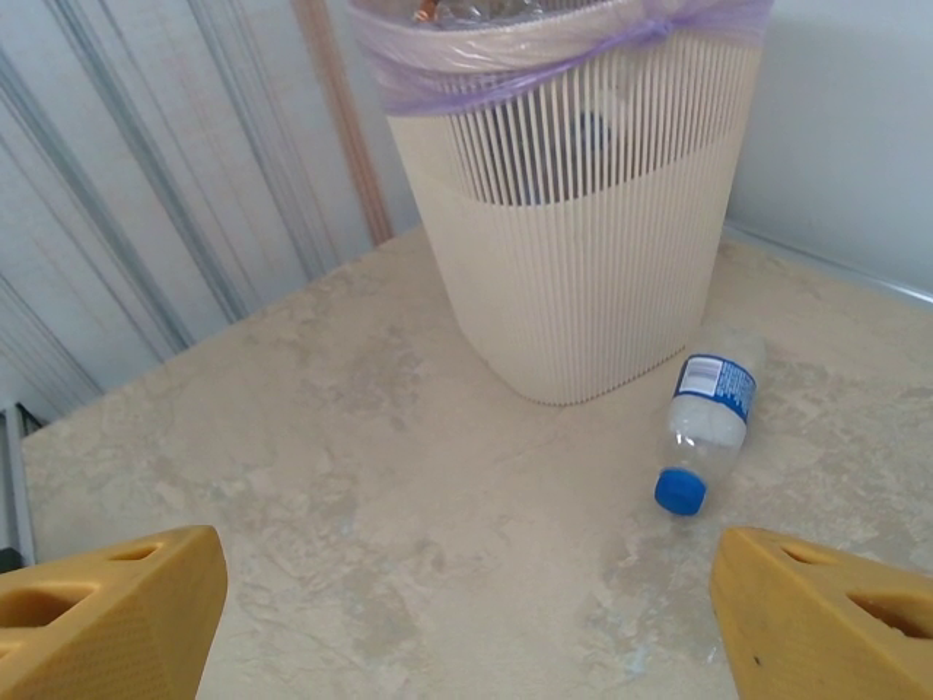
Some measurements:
### Which way should a virtual pan shift the view, left or right, so that the bottle at <720, 372> drifts toward the edge?
Left.

### Moving the bottle at <720, 372> the greatest distance sideways to touch a side border, which border, right or left, would it touch?
Left.

